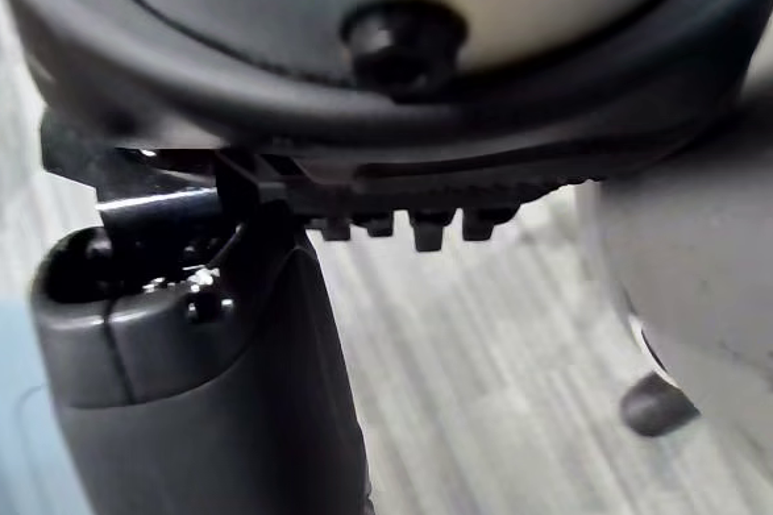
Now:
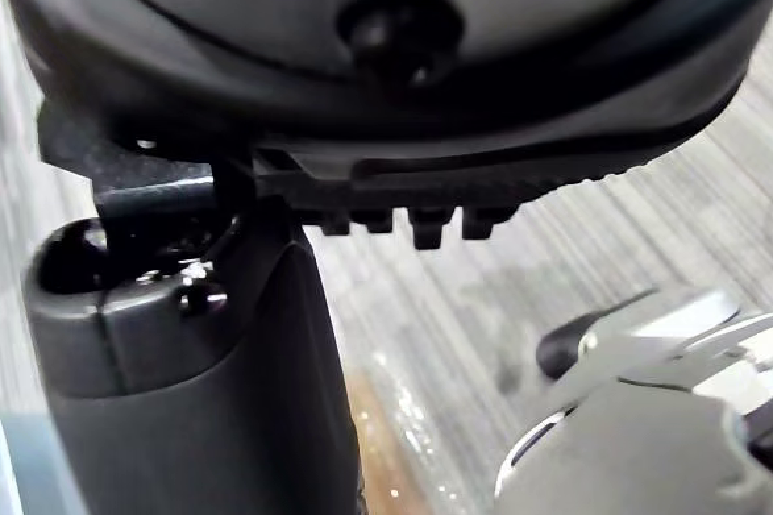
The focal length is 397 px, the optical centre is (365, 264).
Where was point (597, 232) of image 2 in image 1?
hidden
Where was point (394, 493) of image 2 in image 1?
hidden
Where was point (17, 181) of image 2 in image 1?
[12, 94]
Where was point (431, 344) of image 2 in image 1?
hidden
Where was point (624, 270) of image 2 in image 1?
hidden
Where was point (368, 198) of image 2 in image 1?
on the gripper
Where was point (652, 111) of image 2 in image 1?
on the gripper
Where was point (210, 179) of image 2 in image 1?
moved
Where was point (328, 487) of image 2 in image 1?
on the gripper
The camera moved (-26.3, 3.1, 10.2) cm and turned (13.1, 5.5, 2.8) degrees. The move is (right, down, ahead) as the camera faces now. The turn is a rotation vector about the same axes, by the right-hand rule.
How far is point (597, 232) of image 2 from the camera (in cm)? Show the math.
Match in image 1: hidden, so can't triangulate
Depth by eye ≈ 56.3 cm
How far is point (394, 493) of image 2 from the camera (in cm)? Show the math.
Match in image 1: hidden, so can't triangulate
Depth by eye ≈ 62.3 cm
